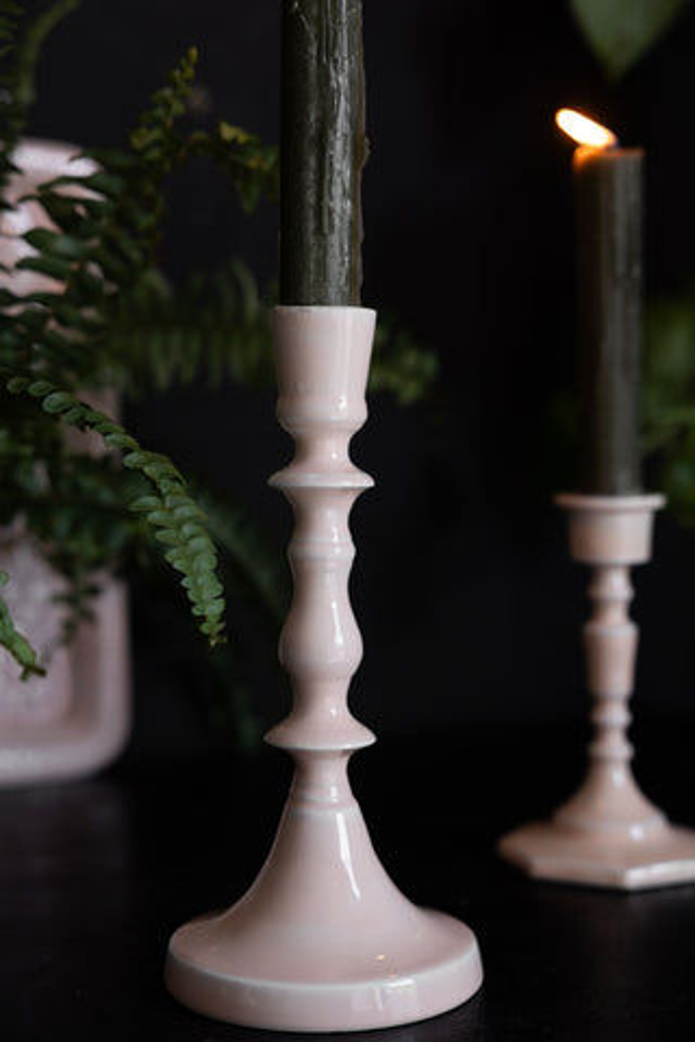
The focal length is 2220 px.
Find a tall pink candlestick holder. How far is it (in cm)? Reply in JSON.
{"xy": [322, 841], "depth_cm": 64.7}
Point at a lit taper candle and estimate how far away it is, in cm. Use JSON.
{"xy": [609, 305], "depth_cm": 78.0}
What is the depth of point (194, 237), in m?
1.04
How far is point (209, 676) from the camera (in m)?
1.01
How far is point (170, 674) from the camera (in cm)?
104.1
